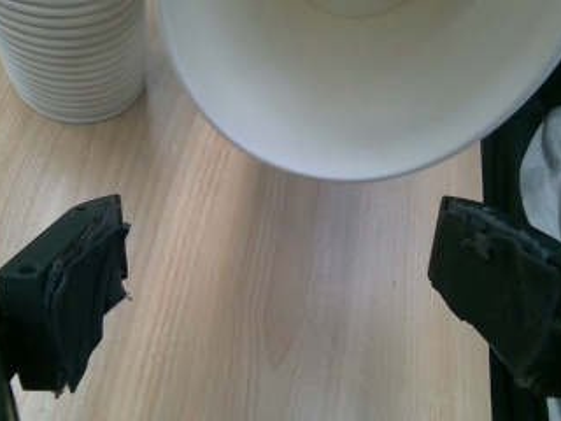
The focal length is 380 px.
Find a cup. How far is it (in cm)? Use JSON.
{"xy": [69, 42], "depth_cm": 15.7}
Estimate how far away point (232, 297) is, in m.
0.20
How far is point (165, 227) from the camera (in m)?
0.20
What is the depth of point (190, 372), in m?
0.18
